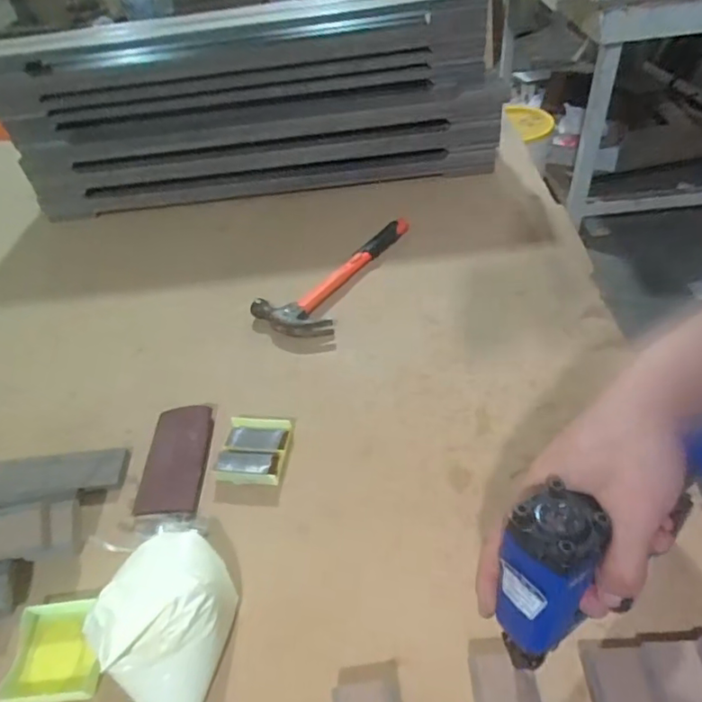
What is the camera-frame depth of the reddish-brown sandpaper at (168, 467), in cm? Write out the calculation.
Edges: (188, 405), (163, 515)
Real span parallel to the image plane ≈ 10.8 cm
Apparent span = √((188 - 163)² + (515 - 405)²) = 113 px
Focal length ≈ 550 px
Depth = focal length × real span / apparent span = 550 × 10.8 / 113 = 52.6 cm
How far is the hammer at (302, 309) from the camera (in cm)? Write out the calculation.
Edges: (251, 315), (408, 224)
Real span parallel to the image plane ≈ 23.5 cm
Apparent span = √((408 - 251)² + (315 - 224)²) = 181 px
Depth = focal length × real span / apparent span = 550 × 23.5 / 181 = 71.4 cm
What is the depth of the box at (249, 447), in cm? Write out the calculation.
Edges: (218, 453), (288, 453)
Real span parallel to the image plane ≈ 6.7 cm
Apparent span = 288 - 218 = 70 px
Depth = focal length × real span / apparent span = 550 × 6.7 / 70 = 52.6 cm
